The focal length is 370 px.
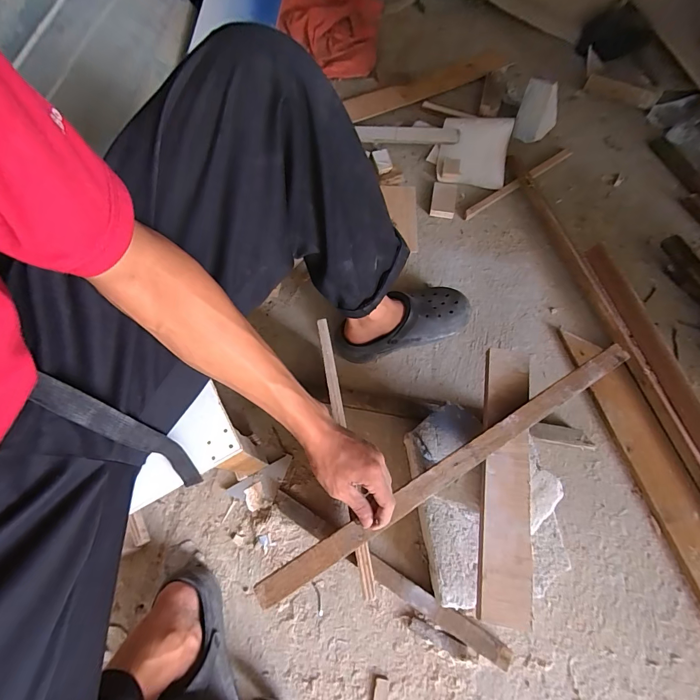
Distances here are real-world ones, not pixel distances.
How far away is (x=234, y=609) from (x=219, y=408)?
0.34 m

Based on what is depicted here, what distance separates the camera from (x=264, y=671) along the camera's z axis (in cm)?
54.3

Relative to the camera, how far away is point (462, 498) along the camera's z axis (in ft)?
1.69

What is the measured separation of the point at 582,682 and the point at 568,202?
96.4 cm

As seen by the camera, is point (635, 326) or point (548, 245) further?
point (548, 245)

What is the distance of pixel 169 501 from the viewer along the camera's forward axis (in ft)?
2.11

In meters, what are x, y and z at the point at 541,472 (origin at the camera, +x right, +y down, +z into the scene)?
(0.272, 0.174, 0.519)

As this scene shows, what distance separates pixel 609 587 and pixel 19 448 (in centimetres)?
79.1

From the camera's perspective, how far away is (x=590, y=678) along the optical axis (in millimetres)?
534

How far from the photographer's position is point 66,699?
0.30 metres

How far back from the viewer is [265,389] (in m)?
0.38

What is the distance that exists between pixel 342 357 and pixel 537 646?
0.55 m

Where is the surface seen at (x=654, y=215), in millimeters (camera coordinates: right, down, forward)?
(756, -334, 906)

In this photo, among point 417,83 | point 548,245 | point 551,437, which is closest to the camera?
point 551,437

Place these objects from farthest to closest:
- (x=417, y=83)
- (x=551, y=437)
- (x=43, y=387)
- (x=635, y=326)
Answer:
1. (x=417, y=83)
2. (x=635, y=326)
3. (x=551, y=437)
4. (x=43, y=387)

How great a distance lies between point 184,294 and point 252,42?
0.21 m

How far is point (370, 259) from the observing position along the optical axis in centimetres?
55.6

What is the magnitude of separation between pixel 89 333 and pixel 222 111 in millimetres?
233

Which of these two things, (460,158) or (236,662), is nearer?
(236,662)

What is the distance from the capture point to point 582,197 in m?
0.93

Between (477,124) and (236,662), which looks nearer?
(236,662)

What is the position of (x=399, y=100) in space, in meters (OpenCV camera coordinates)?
(0.147, -0.741, 1.084)

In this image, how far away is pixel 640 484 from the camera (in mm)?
627
